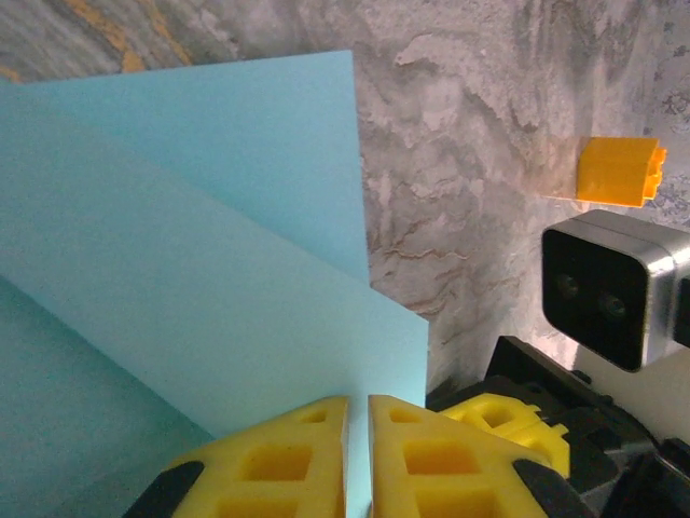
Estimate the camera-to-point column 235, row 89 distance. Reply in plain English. About 7.3 cm from the camera.
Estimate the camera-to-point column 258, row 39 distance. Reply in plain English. About 7.7 cm from the camera.
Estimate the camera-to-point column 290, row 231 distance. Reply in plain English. About 8.6 cm from the camera.
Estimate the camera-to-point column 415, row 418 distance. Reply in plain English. About 7.8 cm from the camera.
